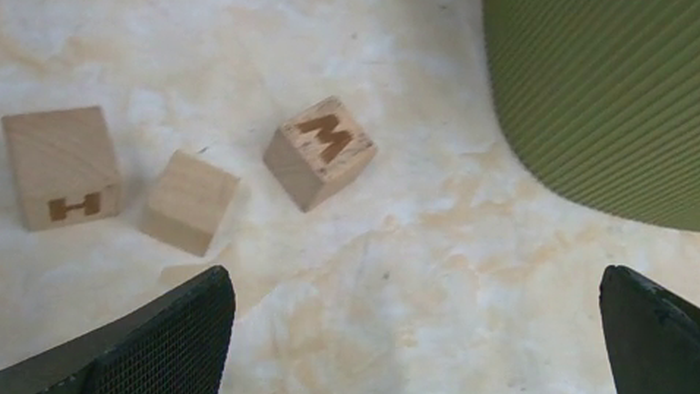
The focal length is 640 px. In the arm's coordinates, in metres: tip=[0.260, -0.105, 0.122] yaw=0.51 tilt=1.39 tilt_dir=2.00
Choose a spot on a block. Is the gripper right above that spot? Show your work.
Block: pixel (59, 145)
Going straight down, the gripper lands at: (296, 379)
Gap right in the image ~ -0.094 m
Gap up in the image ~ 0.058 m
Image right, in the arm's axes = (cos(yaw), sin(yaw)) = (cos(0.51), sin(0.51)) = (0.873, 0.488)
Image up, in the arm's axes = (-sin(yaw), cos(yaw)) = (-0.488, 0.873)
Move = gap right * image right + gap up * image up = -0.094 * (0.873, 0.488) + 0.058 * (-0.488, 0.873) = (-0.110, 0.005) m
Goal = tip + move = (0.260, -0.105) + (-0.110, 0.005) = (0.150, -0.100) m
Length of the move = sqrt((-0.110)**2 + 0.005**2) = 0.110 m
Lined up (within 0.02 m)? 0.110 >= 0.02, so no
